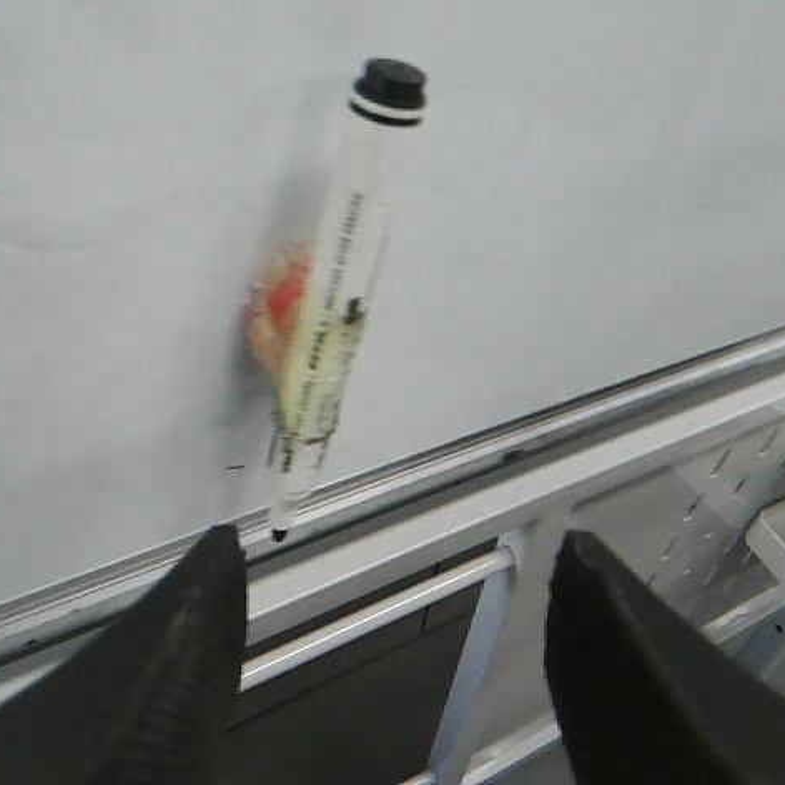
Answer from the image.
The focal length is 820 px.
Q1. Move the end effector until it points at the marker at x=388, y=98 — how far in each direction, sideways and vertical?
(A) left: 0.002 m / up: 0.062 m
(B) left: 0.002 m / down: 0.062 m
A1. (A)

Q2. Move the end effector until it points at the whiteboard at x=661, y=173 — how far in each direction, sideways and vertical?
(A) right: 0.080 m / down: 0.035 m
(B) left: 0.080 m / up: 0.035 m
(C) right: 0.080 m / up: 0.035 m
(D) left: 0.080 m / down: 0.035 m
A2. (C)

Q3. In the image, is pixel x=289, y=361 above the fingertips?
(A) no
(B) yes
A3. (B)

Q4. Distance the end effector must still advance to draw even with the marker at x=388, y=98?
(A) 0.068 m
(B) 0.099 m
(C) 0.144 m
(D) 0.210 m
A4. (A)

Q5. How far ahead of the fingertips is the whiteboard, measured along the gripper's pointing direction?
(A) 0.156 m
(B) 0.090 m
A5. (A)

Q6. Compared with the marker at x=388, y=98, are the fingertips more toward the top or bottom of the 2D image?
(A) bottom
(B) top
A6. (A)

